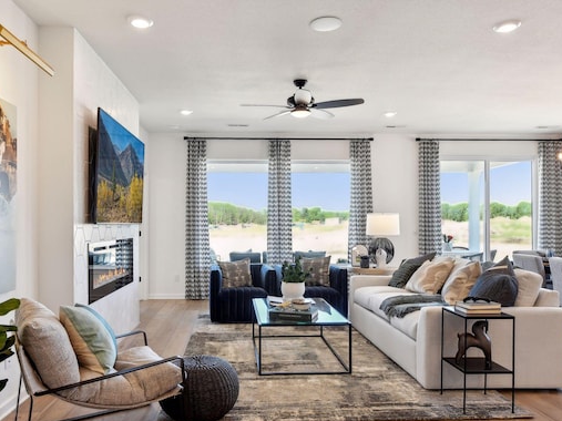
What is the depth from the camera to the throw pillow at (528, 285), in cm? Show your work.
Edges: (526, 270), (526, 307)
Physical span across the view ≈ 28.1 cm
Apparent span = 307 - 270 = 37 px
Focal length ≈ 480 px
Distance from the camera = focal length × physical span / apparent span = 480 × 28.1 / 37 = 364.5 cm
